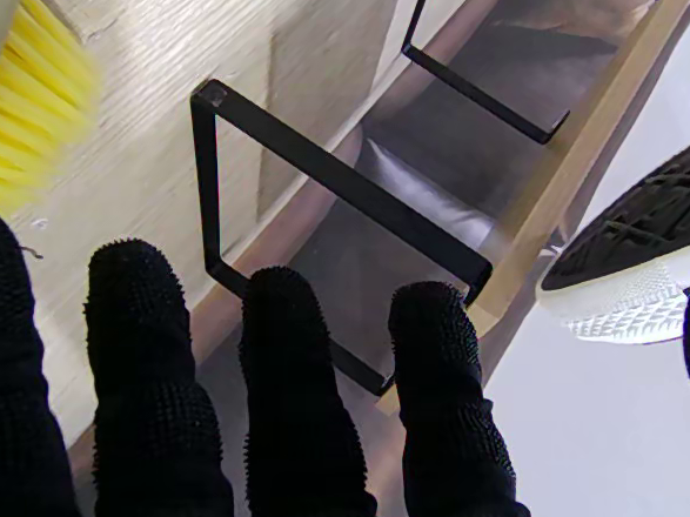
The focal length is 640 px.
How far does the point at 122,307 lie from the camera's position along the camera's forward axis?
0.305 ft

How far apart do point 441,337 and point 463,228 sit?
1.470ft

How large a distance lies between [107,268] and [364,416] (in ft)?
1.382

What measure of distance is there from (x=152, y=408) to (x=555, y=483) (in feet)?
1.461

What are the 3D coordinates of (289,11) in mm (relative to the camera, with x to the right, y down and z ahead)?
(-29, -125, 328)

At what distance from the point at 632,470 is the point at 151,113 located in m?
0.414

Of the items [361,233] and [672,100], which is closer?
[361,233]

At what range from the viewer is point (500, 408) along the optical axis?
1.610ft

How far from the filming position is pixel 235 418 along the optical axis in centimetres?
46.2

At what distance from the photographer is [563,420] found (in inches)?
19.20

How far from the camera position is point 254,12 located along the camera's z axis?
0.294m

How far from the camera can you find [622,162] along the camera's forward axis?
626 mm

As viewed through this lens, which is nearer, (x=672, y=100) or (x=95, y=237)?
(x=95, y=237)

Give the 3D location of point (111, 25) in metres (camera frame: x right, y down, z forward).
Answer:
(-0.077, -0.077, 0.209)

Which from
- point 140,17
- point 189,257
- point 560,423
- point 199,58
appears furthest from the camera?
point 560,423

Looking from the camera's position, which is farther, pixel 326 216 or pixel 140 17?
pixel 326 216

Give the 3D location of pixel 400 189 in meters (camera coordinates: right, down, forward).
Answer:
(0.047, -0.060, 0.566)

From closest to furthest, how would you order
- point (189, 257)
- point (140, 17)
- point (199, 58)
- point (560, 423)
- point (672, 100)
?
point (140, 17), point (199, 58), point (189, 257), point (560, 423), point (672, 100)

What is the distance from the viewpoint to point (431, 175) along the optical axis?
0.575 m

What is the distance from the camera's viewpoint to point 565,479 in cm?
47.0

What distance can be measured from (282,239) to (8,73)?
14.99 inches

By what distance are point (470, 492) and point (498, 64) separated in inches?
23.29

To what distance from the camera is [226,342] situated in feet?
1.605
